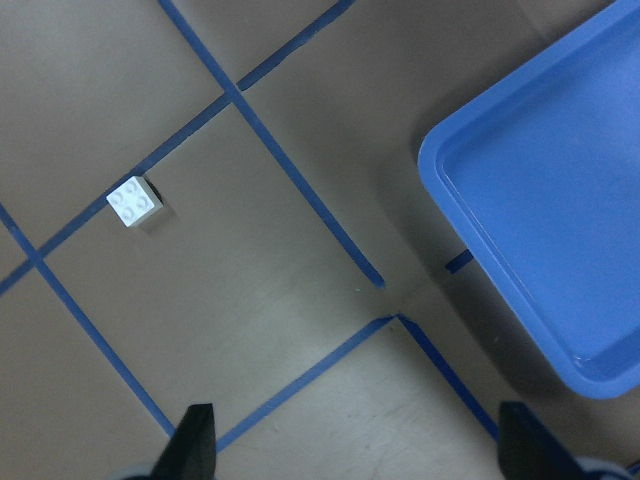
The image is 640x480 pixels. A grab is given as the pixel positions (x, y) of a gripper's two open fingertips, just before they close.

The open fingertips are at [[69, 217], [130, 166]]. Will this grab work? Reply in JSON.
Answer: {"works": false, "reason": "misses"}

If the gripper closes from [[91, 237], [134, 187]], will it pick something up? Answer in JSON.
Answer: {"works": false, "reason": "finger_hits_object"}

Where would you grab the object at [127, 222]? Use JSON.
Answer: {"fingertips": [[116, 219], [162, 183]]}

